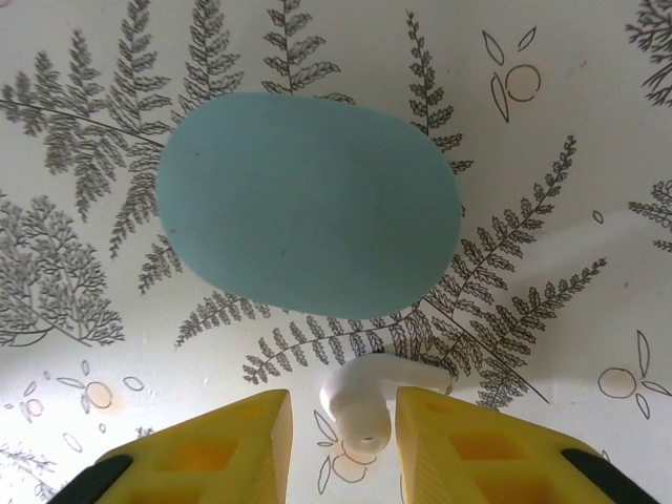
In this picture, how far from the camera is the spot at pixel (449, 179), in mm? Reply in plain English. From the viewpoint of this photo, the spot at pixel (449, 179) is 72 millimeters away.
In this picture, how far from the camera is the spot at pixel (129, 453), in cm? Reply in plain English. From the viewpoint of this photo, the spot at pixel (129, 453) is 6.4 centimeters away.
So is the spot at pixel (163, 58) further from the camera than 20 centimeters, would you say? no
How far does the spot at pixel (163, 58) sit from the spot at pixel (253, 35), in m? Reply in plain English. Measured in 3D, the distance from the spot at pixel (253, 35) to the spot at pixel (163, 58) is 0.024 meters.
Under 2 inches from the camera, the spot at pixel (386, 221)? no
